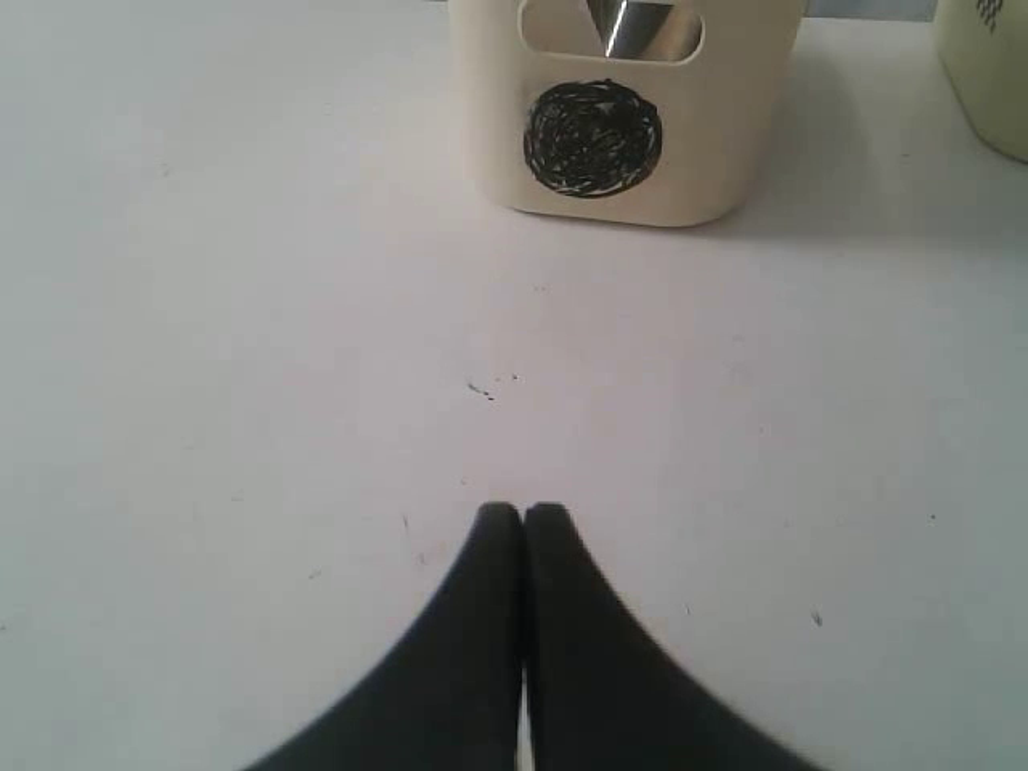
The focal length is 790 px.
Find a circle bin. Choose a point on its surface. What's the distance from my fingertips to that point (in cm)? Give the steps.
Where the fingertips would meet: pixel (522, 560), depth ≈ 12.0 cm
Circle bin: pixel (619, 111), depth ≈ 36.7 cm
Ahead = object depth − fingertip depth = 36.7 − 12.0 = 24.7 cm
Right of the fingertips ≈ 4.8 cm
Down from the fingertips ≈ -14.2 cm
Total distance = √(ahead² + right² + down²) = √(24.7² + 4.8² + (-14.2)²) = 28.9 cm
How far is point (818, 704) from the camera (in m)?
0.236
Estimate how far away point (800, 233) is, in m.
0.425
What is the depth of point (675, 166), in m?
0.386
